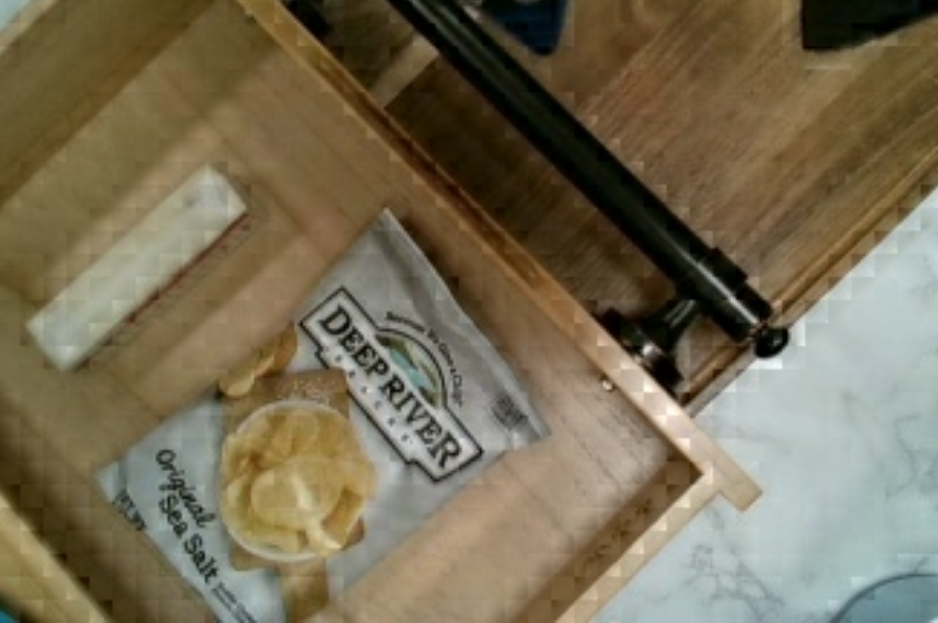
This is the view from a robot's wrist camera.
Going straight from the handle near (x=561, y=148) to the small pale block near (x=134, y=269) covers 8.2 inches.
The small pale block near (x=134, y=269) measures 1.2 inches across.
From the look of it, the chip bag near (x=327, y=436) is 15.7 inches from the camera.
From one end to the other, the small pale block near (x=134, y=269) is roughly 4.6 inches.
